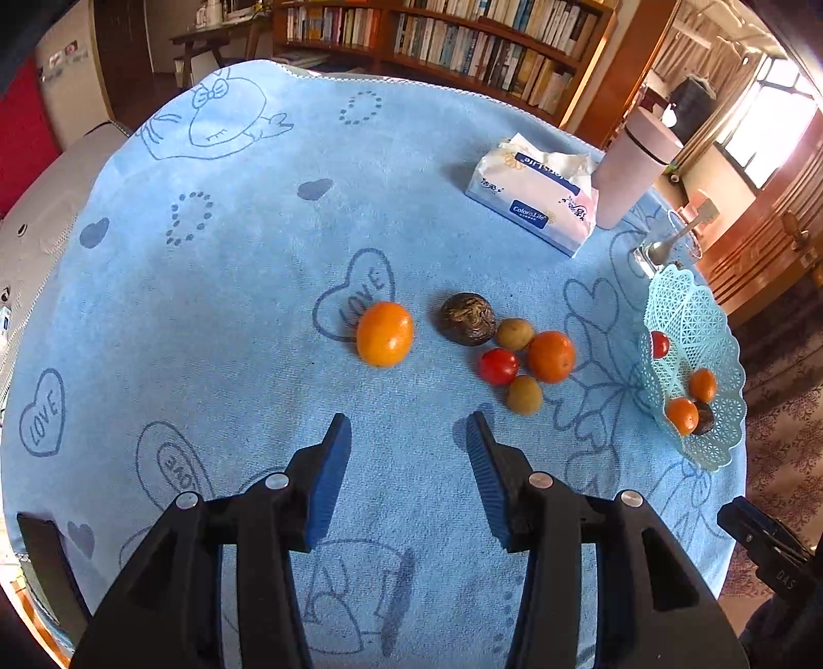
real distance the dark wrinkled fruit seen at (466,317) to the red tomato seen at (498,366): 40 mm.
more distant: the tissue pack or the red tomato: The tissue pack.
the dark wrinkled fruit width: 42 mm.
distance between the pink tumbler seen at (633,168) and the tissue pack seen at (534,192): 131 mm.
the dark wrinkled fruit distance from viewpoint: 215 mm.
